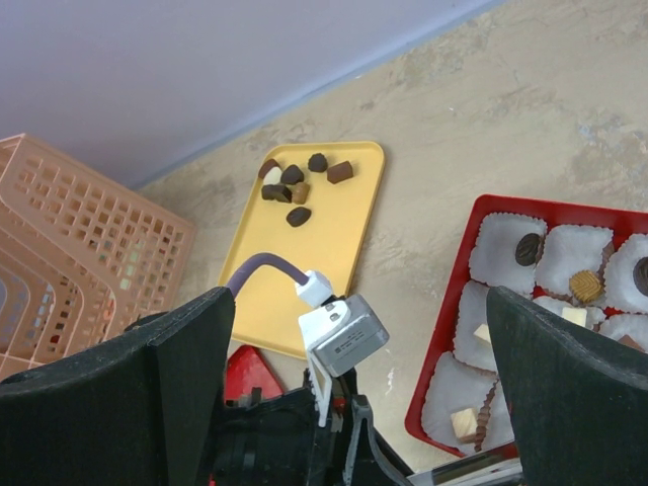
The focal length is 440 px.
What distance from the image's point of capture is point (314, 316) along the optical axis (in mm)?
275

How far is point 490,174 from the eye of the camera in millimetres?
509

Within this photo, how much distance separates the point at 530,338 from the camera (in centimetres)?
10.7

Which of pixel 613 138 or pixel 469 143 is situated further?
pixel 469 143

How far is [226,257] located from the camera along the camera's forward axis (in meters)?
0.694

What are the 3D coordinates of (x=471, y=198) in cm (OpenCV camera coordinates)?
(17.5, -5.2, 51.0)

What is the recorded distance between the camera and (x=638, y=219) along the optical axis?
0.375 meters

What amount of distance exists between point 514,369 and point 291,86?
0.710 m

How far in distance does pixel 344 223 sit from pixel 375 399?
0.232 metres

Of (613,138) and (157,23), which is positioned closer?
(613,138)

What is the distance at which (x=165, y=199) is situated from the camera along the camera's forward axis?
843 mm

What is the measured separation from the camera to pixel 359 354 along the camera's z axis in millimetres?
258

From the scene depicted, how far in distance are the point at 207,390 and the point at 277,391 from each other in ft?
1.450

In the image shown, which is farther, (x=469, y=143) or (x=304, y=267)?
(x=304, y=267)

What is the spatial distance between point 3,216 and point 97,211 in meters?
0.164

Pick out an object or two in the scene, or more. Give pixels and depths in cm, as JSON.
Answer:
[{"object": "box", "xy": [454, 294], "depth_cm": 44.6}]

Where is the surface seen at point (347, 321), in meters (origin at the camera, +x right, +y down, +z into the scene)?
(0.014, 0.046, 0.257)

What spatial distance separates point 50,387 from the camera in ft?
0.230
